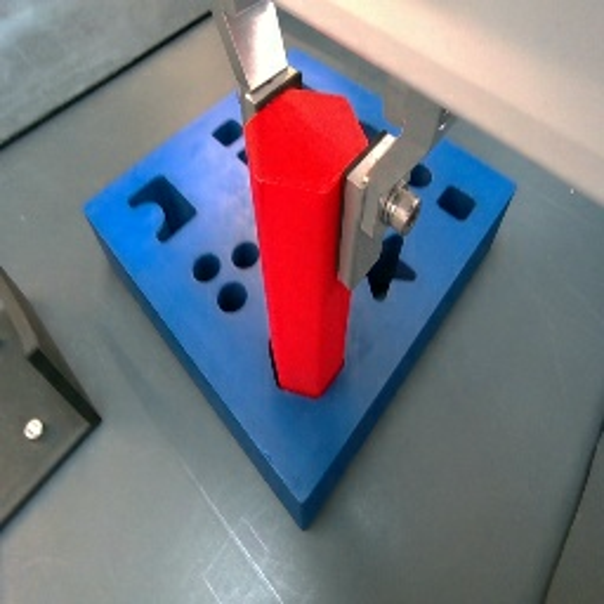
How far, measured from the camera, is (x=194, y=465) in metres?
0.23

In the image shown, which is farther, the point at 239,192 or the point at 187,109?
the point at 187,109

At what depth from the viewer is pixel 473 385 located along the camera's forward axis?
24.6 centimetres

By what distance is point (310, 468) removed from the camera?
17.9cm

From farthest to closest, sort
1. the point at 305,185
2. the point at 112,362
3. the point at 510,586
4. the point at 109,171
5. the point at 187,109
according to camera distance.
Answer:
the point at 187,109, the point at 109,171, the point at 112,362, the point at 510,586, the point at 305,185

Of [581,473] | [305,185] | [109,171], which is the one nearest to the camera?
[305,185]

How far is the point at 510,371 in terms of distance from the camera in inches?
9.85

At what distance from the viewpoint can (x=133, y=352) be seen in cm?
26.8

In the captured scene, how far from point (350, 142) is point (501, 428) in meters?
0.19

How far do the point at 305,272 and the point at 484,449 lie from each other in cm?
16.7

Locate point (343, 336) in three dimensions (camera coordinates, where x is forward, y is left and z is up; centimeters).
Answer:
(17.8, -2.3, -1.2)

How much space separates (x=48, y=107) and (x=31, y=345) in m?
0.30

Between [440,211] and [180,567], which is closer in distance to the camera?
[180,567]

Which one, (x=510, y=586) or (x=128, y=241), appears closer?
(x=510, y=586)

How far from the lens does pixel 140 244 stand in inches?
9.74

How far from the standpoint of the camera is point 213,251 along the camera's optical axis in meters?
0.24

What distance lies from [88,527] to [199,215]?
161 millimetres

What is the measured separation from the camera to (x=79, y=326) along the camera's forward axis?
0.916 ft

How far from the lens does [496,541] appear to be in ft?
0.67

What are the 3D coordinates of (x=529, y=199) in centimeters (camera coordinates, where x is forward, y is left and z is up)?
(32.3, -20.7, 6.8)

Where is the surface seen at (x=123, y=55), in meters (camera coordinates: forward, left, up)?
(0.433, 0.204, 0.220)

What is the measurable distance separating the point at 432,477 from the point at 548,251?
181 millimetres

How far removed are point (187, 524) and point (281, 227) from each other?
6.30 inches
